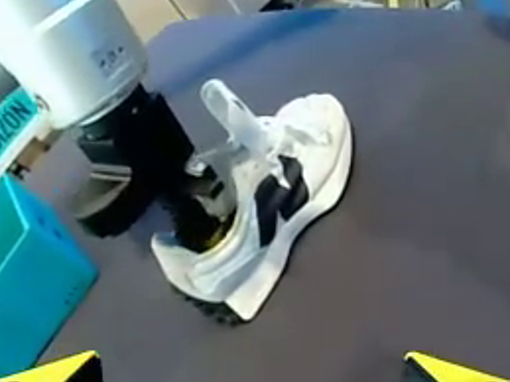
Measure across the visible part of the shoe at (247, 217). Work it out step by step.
True size ≈ 23.9 cm
Endpoints: (216, 316), (284, 106)
Size in the image = √((284 − 216)² + (316 − 106)²) = 221 px
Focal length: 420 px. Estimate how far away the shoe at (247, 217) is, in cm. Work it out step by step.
Distance = focal length × true size / size in the image = 420 × 23.9 / 221 = 45.4 cm
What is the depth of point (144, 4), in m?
2.178
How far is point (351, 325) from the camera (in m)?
0.362
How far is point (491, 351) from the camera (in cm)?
27.9
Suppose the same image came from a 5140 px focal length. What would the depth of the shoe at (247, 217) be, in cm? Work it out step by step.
Distance = focal length × true size / size in the image = 5140 × 23.9 / 221 = 555.9 cm
